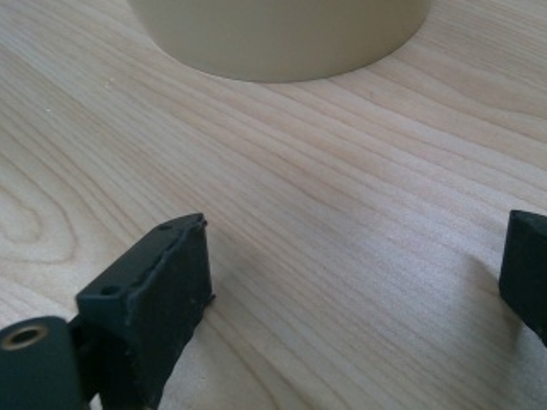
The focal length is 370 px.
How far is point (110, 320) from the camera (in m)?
0.057
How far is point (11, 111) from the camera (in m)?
0.131
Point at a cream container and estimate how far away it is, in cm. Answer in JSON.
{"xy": [279, 33], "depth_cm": 12.1}
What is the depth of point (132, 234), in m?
0.109
